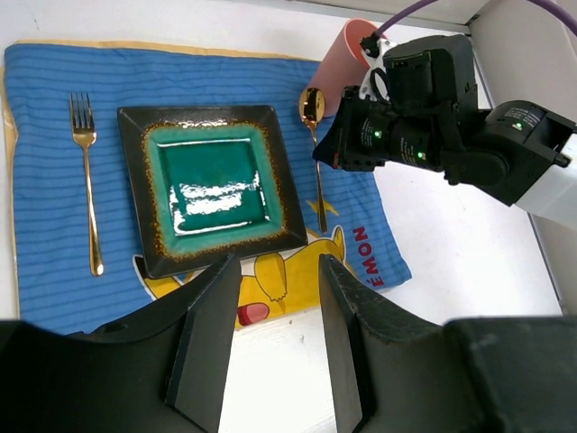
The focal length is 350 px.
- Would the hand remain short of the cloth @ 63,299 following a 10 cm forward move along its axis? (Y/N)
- N.
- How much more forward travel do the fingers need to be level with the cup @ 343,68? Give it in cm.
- About 34.9 cm.
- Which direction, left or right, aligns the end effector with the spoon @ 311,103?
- Right.
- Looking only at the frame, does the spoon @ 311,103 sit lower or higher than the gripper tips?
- Higher.
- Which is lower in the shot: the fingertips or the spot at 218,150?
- The fingertips.
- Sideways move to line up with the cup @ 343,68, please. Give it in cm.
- Right: 7.4 cm.
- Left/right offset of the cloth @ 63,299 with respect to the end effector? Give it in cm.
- Left: 23.0 cm.
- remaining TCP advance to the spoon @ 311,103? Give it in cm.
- About 36.7 cm.
